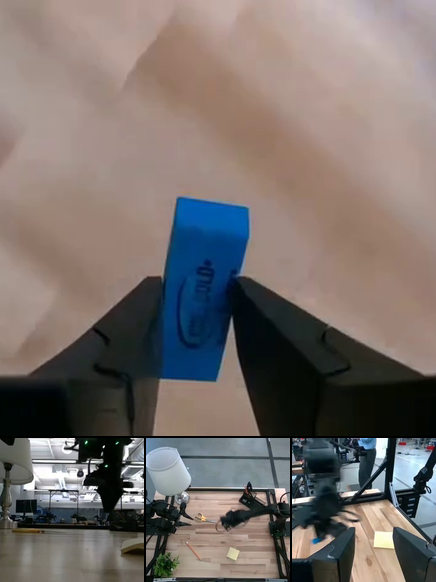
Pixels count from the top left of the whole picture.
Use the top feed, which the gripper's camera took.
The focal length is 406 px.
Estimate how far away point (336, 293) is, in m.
0.190
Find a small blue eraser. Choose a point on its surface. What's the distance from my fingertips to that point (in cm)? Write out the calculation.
Where the fingertips would meet: at (204, 294), depth ≈ 10.9 cm
Small blue eraser: at (207, 286), depth ≈ 10.4 cm
Ahead = object depth − fingertip depth = 10.4 − 10.9 = -0.5 cm
Right of the fingertips ≈ 0.1 cm
Down from the fingertips ≈ -0.3 cm
Straight-line distance = √(ahead² + right² + down²) = √((-0.5)² + 0.1² + (-0.3)²) = 0.6 cm
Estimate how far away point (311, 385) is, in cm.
6.3
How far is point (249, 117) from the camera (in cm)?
17.5
